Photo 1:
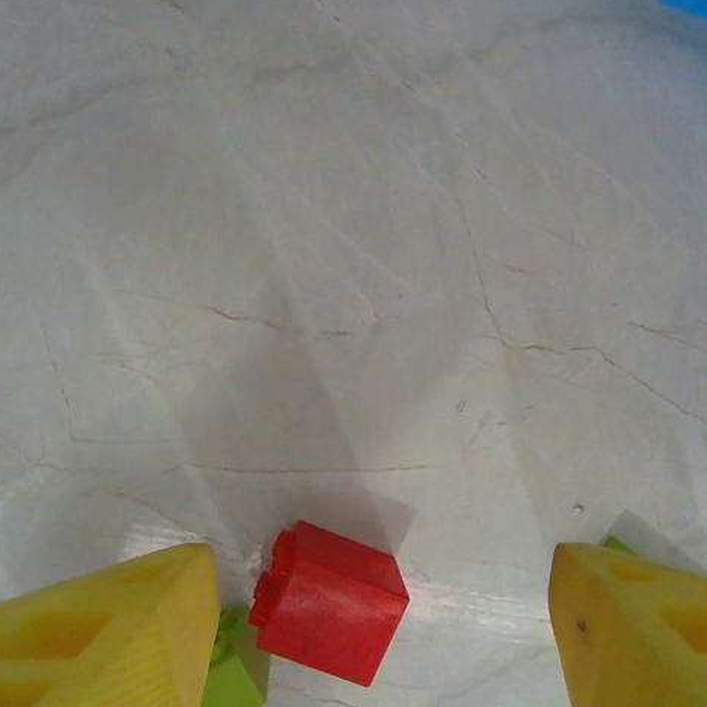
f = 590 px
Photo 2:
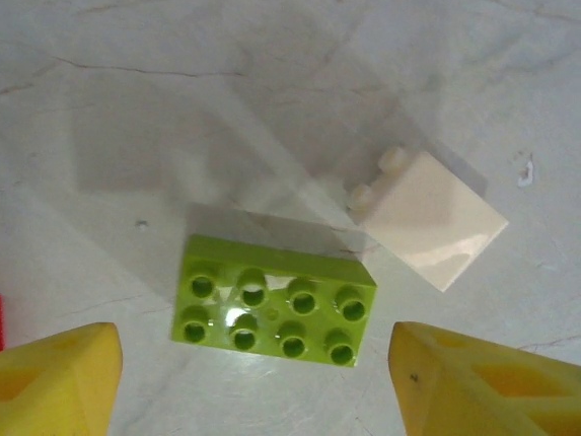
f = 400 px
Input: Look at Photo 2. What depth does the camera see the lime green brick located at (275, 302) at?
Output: 0.129 meters.
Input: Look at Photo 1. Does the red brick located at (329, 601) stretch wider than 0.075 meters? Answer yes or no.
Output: No.
